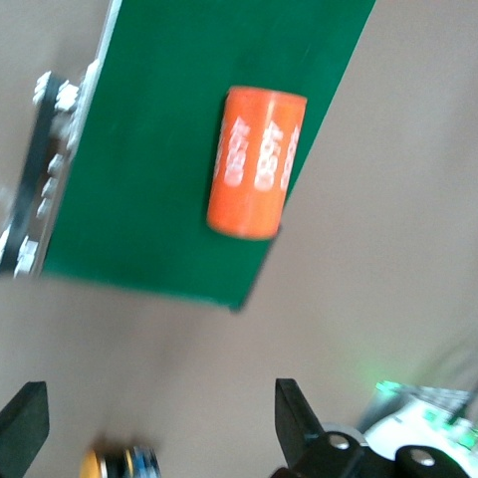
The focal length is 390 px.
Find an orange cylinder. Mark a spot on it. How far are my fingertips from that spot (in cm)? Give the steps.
Where the fingertips would meet: pixel (164, 389), depth ≈ 16.4 cm
Orange cylinder: pixel (261, 124), depth ≈ 22.5 cm
Forward = object depth - fingertip depth = 22.5 - 16.4 = 6.1 cm
Right of the fingertips ≈ 5.3 cm
Down from the fingertips ≈ -13.2 cm
Total distance = √(forward² + right² + down²) = √(6.1² + 5.3² + (-13.2)²) = 15.5 cm
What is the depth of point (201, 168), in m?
0.25
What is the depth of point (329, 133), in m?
0.35
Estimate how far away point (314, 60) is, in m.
0.24
